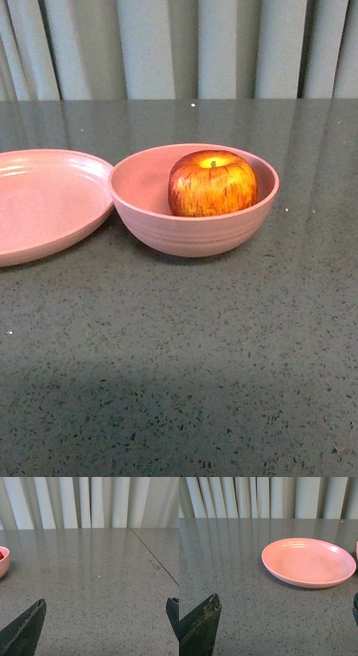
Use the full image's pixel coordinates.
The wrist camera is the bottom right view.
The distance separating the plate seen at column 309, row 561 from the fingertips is 0.282 m.
